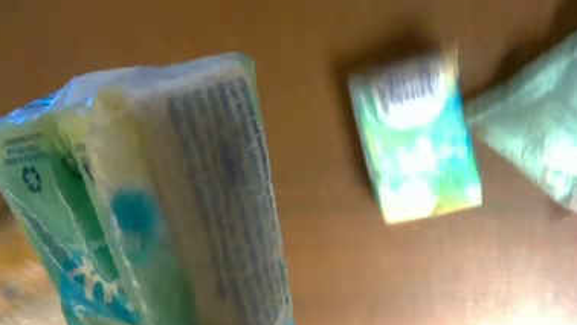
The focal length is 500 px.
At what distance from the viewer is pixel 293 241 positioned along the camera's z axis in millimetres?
312

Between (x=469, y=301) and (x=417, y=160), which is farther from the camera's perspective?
(x=469, y=301)

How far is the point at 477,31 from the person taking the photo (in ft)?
0.944

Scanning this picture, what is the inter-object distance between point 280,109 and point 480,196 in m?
0.126

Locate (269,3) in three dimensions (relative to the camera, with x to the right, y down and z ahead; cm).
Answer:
(-1.2, -8.9, 28.7)

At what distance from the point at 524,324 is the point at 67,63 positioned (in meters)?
0.323

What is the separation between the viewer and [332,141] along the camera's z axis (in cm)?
30.0

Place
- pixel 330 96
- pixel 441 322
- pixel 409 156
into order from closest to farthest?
1. pixel 409 156
2. pixel 330 96
3. pixel 441 322

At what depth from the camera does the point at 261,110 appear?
298mm

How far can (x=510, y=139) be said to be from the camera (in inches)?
10.85

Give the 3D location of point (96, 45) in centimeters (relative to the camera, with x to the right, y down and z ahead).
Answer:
(-11.7, -7.2, 29.3)

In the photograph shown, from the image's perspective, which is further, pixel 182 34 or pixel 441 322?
pixel 441 322

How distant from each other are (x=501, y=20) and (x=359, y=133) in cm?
9.3

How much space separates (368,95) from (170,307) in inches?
8.65

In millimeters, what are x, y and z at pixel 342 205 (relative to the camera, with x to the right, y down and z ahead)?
(32, 26, 307)

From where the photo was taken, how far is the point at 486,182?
0.994 feet

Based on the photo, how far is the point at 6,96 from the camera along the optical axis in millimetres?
301

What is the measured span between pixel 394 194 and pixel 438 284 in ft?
0.242

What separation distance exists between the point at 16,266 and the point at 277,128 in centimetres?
18.3

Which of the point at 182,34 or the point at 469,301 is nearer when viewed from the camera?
the point at 182,34

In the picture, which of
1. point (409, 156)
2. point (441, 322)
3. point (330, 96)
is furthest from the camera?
point (441, 322)

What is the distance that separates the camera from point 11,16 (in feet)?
0.956

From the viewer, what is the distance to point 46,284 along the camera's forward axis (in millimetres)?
283
